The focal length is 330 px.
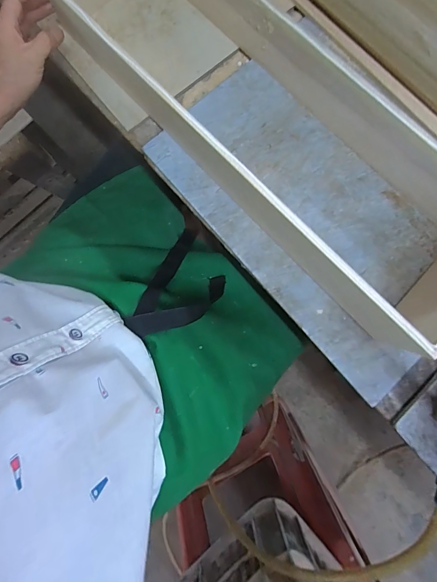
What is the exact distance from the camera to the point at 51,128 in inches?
40.31

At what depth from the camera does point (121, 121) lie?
0.38 metres

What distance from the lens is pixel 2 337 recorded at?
9.53 inches

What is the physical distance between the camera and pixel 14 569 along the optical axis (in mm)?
199

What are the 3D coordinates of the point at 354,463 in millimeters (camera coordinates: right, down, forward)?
(366, 443, 1142)

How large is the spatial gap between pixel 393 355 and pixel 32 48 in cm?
53.9

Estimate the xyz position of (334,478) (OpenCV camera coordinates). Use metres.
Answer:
(0.306, 0.480, 1.136)

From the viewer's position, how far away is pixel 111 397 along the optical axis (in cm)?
29.3

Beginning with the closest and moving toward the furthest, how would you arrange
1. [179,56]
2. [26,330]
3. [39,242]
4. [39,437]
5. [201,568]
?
[39,437]
[26,330]
[179,56]
[39,242]
[201,568]

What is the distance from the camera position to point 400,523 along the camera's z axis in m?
1.18

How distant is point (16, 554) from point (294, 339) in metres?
0.39

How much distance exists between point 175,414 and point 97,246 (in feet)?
0.76

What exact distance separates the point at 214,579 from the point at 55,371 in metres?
0.47

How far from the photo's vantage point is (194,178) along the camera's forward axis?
1.254 ft

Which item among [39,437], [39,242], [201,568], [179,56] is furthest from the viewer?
[201,568]

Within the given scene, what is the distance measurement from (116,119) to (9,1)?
0.553 ft

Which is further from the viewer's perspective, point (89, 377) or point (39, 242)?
point (39, 242)

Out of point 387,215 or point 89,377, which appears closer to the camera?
point 89,377

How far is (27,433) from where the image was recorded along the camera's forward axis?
219 mm

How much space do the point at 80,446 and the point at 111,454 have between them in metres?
0.03

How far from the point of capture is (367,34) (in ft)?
1.17

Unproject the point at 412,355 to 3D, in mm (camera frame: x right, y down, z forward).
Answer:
(211, 57, 424)

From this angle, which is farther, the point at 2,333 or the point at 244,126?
the point at 244,126
